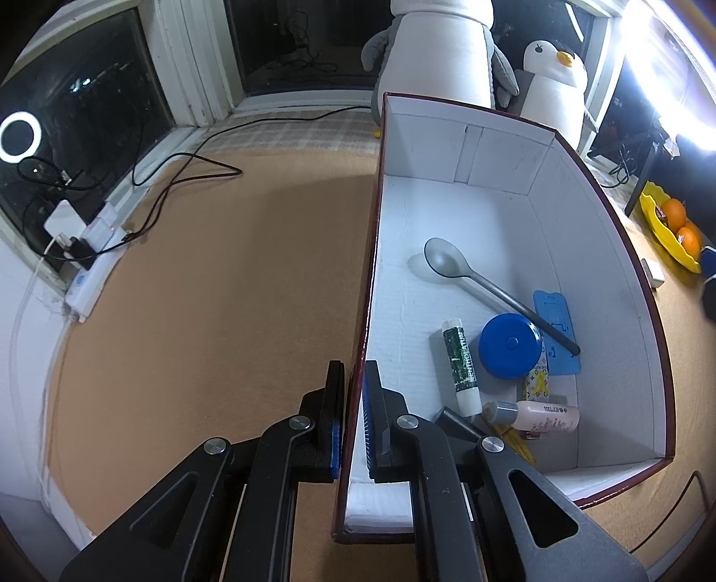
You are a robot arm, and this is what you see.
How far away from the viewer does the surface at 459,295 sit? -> 21.7 centimeters from the camera.
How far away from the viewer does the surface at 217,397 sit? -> 18.3 centimeters from the camera.
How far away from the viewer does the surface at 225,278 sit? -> 23.6 centimeters from the camera.
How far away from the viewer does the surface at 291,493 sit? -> 6.0 centimeters from the camera.
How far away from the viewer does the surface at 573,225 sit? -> 19.1 centimeters from the camera.
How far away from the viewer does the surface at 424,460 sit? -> 6.2 centimeters from the camera.
